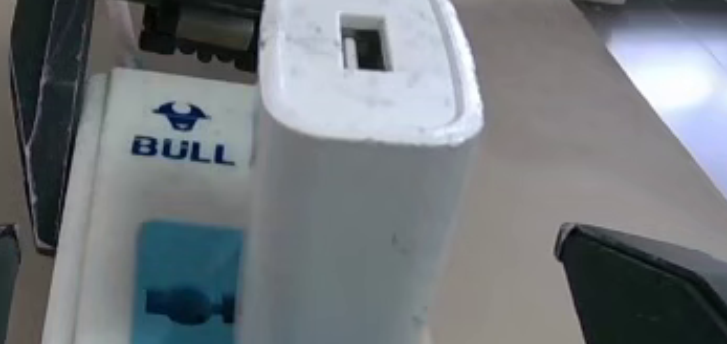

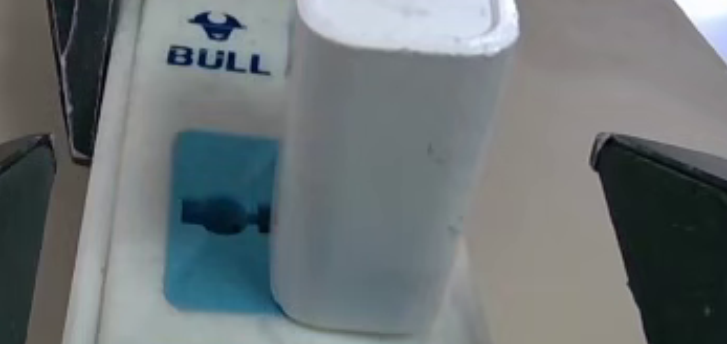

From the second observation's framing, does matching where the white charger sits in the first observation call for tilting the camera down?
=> no
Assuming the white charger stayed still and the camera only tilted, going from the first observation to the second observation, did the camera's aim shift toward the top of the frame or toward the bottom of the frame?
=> toward the bottom of the frame
